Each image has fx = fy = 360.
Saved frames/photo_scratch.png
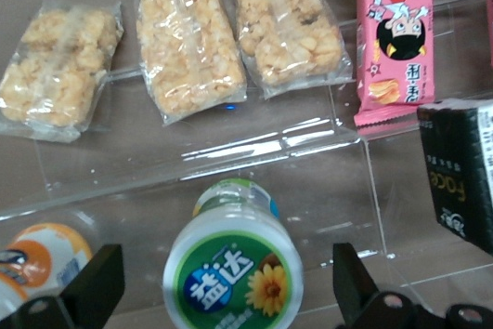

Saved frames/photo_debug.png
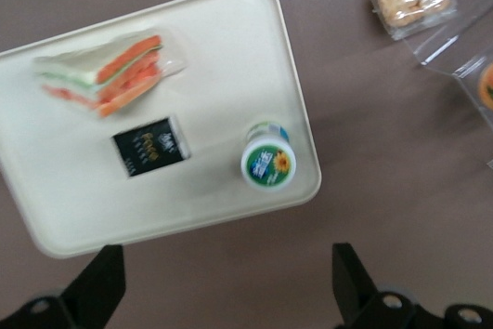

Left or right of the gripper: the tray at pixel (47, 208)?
Left for the tray at pixel (47, 208).

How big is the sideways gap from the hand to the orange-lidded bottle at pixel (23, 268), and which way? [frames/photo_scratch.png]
My estimate is 3.8 inches to the left.

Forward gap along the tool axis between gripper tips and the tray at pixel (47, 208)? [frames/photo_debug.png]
Approximately 11.7 inches.

